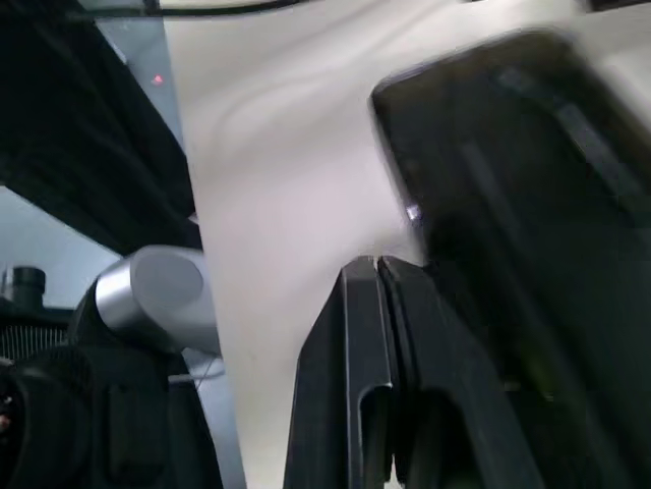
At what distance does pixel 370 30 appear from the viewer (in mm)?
214

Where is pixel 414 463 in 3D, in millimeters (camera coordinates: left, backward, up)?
(-15, -63, -34)

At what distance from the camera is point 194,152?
21.7 centimetres

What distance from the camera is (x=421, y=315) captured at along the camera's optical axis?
6.8 cm

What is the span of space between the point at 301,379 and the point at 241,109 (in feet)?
0.612

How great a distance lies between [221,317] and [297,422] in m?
0.115

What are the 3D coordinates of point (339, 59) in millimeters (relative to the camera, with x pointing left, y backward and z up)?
(-10, -210, 97)

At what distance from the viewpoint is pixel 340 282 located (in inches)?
3.06

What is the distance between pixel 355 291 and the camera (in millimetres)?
73

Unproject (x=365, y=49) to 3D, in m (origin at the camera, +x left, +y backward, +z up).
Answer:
(-0.023, -0.205, 0.100)

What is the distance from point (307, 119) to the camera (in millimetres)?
197

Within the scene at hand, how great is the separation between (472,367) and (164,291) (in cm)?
31.4

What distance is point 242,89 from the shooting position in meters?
0.225

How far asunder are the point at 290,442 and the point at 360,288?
2.9 cm

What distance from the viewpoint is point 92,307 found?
300mm

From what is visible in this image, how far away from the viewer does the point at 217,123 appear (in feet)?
0.721
